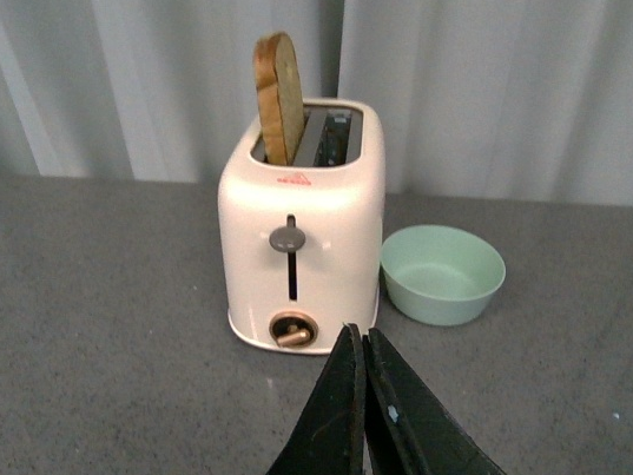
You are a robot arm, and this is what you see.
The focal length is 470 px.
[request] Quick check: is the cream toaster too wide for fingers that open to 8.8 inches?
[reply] No.
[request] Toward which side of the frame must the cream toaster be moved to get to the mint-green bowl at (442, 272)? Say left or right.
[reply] right
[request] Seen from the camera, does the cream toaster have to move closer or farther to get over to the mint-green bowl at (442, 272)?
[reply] farther
